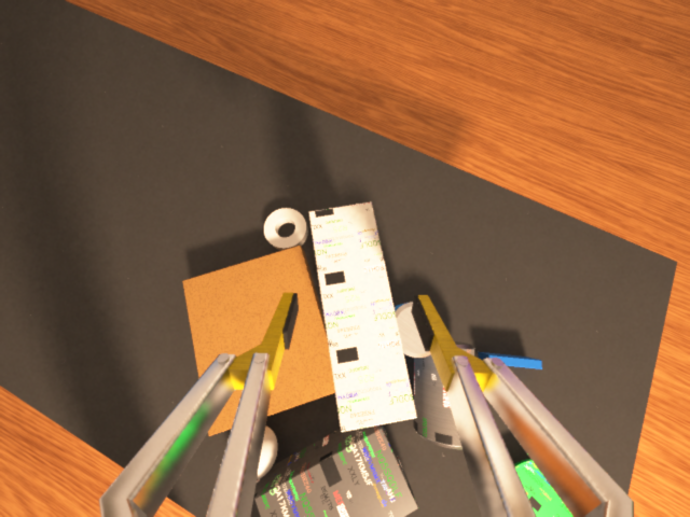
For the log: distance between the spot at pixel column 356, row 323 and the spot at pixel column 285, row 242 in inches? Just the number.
9
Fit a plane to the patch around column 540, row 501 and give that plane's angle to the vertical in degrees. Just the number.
90
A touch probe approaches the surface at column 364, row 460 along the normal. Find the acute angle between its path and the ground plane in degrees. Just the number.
90
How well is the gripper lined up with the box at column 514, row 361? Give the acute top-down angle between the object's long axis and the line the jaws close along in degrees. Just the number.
4
